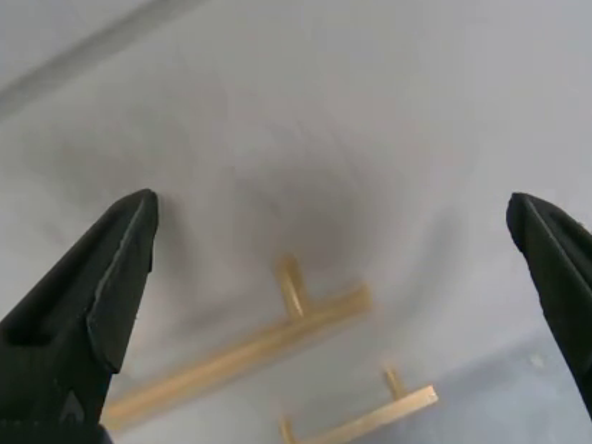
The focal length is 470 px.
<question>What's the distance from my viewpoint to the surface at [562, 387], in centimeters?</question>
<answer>52.3 cm.</answer>
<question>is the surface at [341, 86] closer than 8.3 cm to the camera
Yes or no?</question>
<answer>No.</answer>
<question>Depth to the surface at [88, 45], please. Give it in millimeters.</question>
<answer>112 mm.</answer>
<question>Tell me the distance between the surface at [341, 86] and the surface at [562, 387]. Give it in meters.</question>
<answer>0.521 m.</answer>
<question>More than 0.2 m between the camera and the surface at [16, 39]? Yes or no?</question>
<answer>No.</answer>
